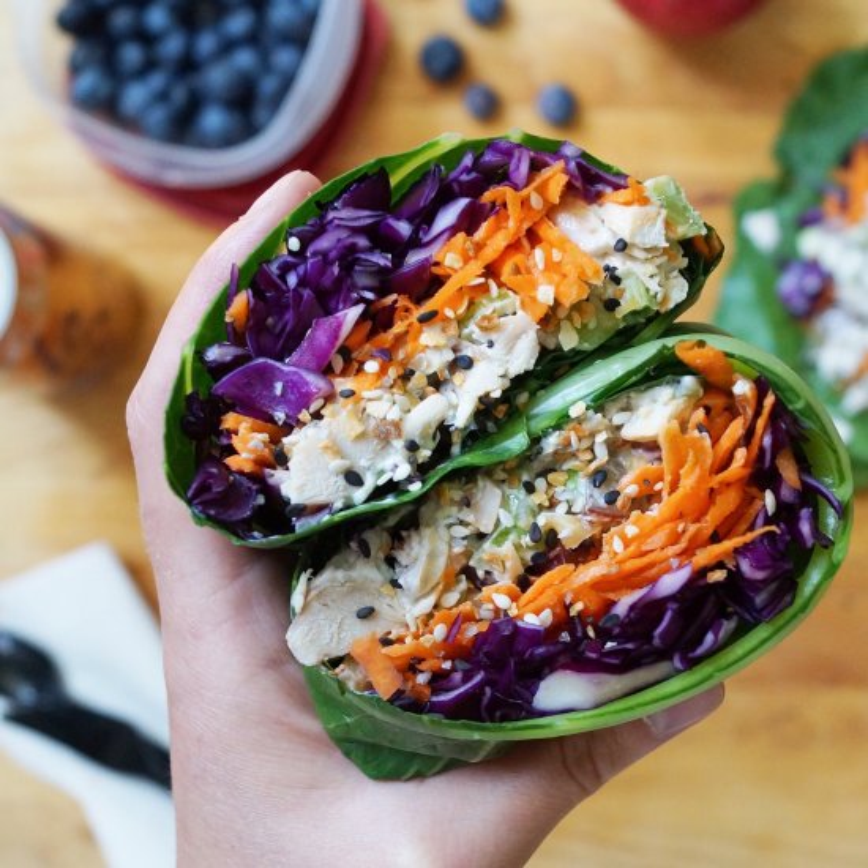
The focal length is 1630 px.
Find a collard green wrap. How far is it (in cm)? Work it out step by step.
Position in the image: (439, 469)
Opposite edges: (164, 441), (709, 228)
Size in the image = √((709 - 164)² + (441 - 228)²) = 585 px
Real size ≈ 9.6 cm
Distance = focal length × real size / size in the image = 1630 × 9.6 / 585 = 26.7 cm
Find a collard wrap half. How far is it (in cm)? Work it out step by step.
Position in the image: (581, 564)
Opposite edges: (316, 706), (832, 426)
Size in the image = √((832 - 316)² + (706 - 426)²) = 587 px
Real size ≈ 9.4 cm
Distance = focal length × real size / size in the image = 1630 × 9.4 / 587 = 26.1 cm
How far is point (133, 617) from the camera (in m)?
0.40
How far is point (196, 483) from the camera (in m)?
0.26
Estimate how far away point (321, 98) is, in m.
0.37
